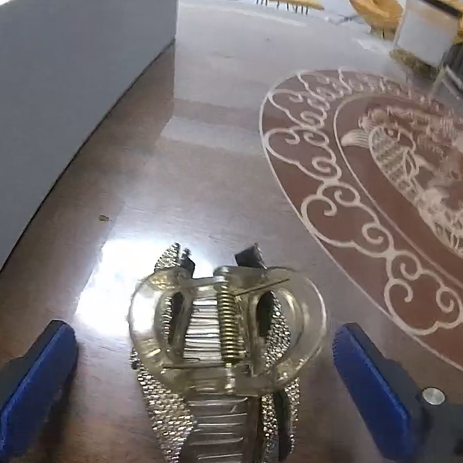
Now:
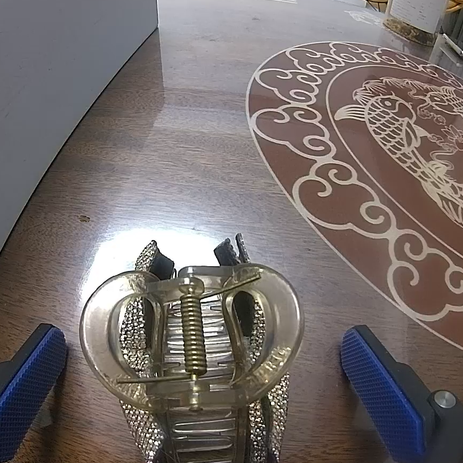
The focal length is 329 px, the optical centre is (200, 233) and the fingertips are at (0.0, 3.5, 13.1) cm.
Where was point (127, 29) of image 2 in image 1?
[146, 38]
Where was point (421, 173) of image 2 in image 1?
[418, 199]
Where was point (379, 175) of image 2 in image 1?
[380, 199]
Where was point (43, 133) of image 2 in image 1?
[66, 132]
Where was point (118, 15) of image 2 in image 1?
[143, 24]
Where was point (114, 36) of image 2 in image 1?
[137, 44]
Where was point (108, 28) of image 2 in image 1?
[133, 36]
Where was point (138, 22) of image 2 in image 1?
[157, 32]
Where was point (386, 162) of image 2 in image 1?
[387, 187]
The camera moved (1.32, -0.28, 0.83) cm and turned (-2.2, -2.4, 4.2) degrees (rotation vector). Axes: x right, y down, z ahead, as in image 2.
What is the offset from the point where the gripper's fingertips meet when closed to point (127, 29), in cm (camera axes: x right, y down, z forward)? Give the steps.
In image 1: (146, 38)
Lens distortion: too large to triangulate
Estimated depth: about 21.9 cm
Right of the camera: about -5.8 cm
Down from the camera: about -16.2 cm
Offset = (right, down, depth) - fingertips = (-5.8, -16.2, 21.9) - (0.0, 3.5, 13.1) = (-5.8, -19.7, 8.8) cm
Between the fingers? no
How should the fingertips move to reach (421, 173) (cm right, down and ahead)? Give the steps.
In image 1: (418, 199)
Lens distortion: large, but it has little effect on this depth
Without the rotation = (418, 199) rotated by (2.2, 2.4, -4.2) degrees = (436, 168)
Parallax in x = 436 - 421 = 15 px
Pixels from centre = 436 - 200 = 236 px
Depth = (focal length * move right - pixels from centre * move ahead) / parallax = (329 * 1.32 - 236 * 0.83) / 15 = (434.28 - 195.88) / 15 = 238.4 / 15 = 15.9 cm
Right of the camera: about 12.9 cm
Down from the camera: about -3.6 cm
Offset = (right, down, depth) - fingertips = (12.9, -3.6, 15.9) - (0.0, 3.5, 13.1) = (12.9, -7.1, 2.8) cm
Between the fingers? no
